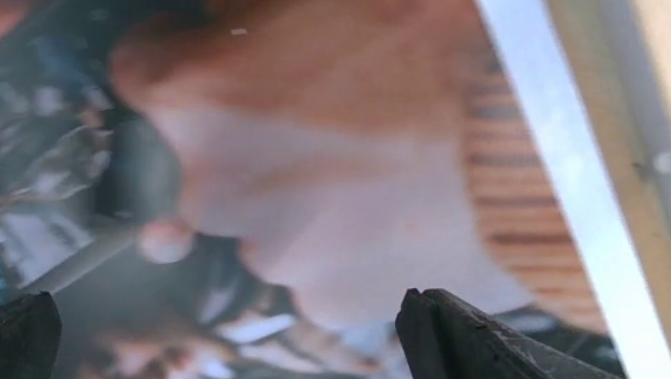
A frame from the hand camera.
Operator: Point (x=427, y=176) — depth? Roughly is fine.
Robot: Roughly 19 cm.
Operator: Point (x=225, y=305) — depth? Roughly is fine.
Robot: Roughly 20 cm.
Operator: Point (x=530, y=260) — depth? Roughly is fine.
Robot: Roughly 21 cm.
Operator: Point (x=607, y=17) — depth? Roughly is fine.
Robot: Roughly 19 cm.
Operator: Point (x=44, y=249) — depth? Roughly is fine.
Robot: Roughly 18 cm.
Operator: Point (x=209, y=128) — depth? Roughly is fine.
Robot: Roughly 18 cm.
Operator: How far into the scene is point (x=144, y=77), counting from the camera? Roughly is fine.
Robot: Roughly 17 cm.
Operator: Let me check the distance from point (x=209, y=128) to point (x=607, y=17). Roughly is fine.
Robot: Roughly 12 cm.
